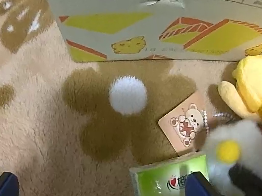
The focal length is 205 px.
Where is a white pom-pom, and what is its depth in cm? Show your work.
Pixel: (127, 95)
Opposite edges: (108, 95), (147, 95)
Span in pixels = 147 - 108 = 39 px
Actual span ≈ 3.3 cm
Distance from the camera = focal length * actual span / span in pixels = 205 * 3.3 / 39 = 17.3 cm
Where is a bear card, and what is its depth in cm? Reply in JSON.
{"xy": [184, 127], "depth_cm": 15.9}
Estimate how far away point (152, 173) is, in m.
0.124
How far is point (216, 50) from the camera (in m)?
0.157
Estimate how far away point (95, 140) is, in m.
0.164
